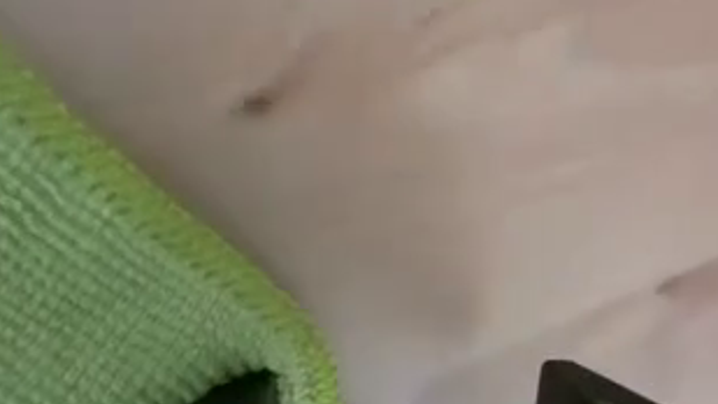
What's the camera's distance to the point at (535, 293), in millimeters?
109 millimeters

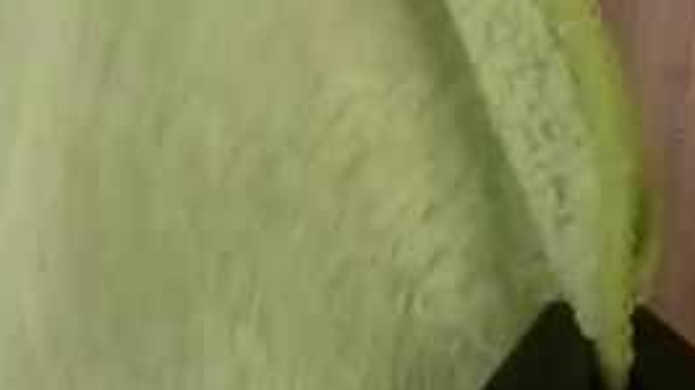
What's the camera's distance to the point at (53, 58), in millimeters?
122 millimeters

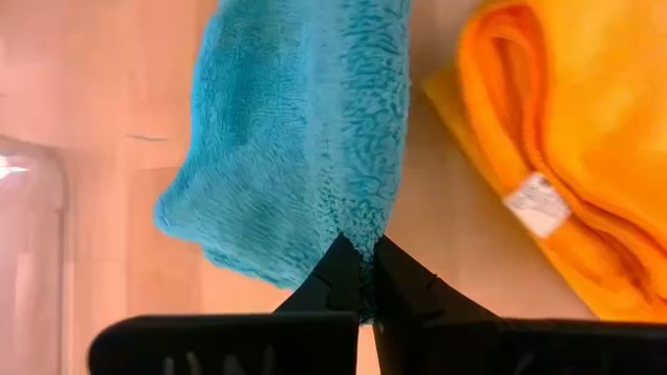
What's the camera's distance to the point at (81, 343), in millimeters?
200 millimeters

